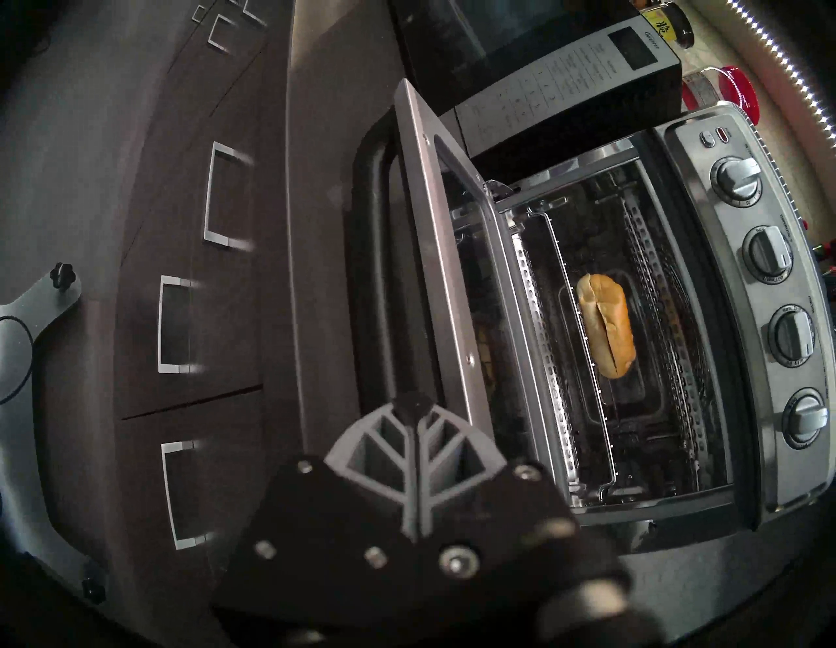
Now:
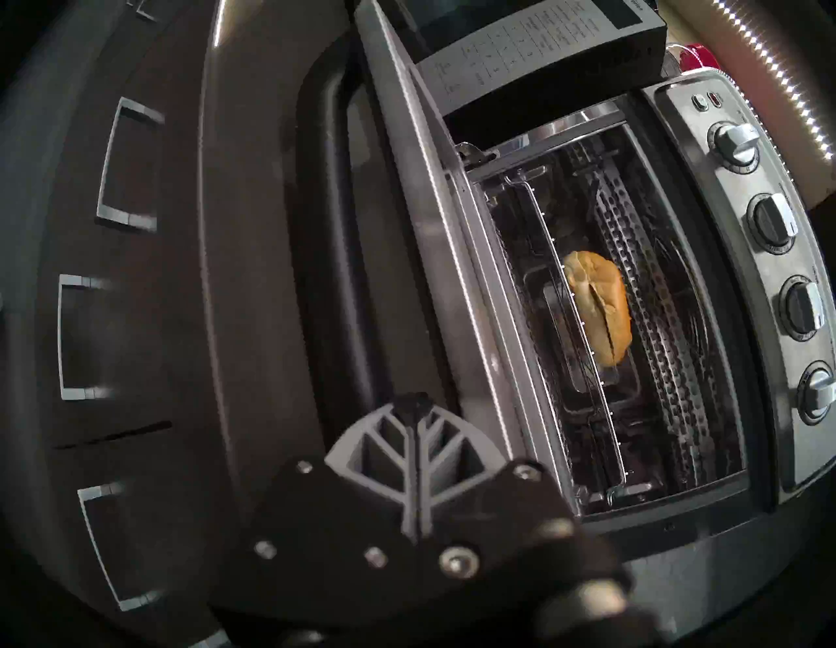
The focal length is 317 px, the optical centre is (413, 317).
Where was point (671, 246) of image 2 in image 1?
[675, 273]
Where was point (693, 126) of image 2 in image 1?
[697, 163]
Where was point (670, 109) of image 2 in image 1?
[677, 148]
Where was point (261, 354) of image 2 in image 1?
[323, 344]
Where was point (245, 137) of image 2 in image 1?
[316, 191]
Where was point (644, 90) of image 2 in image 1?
[656, 129]
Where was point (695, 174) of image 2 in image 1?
[696, 209]
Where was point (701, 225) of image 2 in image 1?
[701, 255]
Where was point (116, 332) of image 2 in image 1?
[215, 323]
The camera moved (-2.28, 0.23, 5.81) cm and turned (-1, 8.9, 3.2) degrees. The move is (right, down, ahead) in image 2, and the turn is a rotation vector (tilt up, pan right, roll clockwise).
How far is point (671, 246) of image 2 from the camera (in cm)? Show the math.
Match in image 1: (675, 273)
Lens distortion: too large to triangulate
Depth by eye: about 24.9 cm
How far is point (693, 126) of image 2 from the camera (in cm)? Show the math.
Match in image 1: (697, 163)
Lens distortion: too large to triangulate
Depth by eye: about 20.8 cm
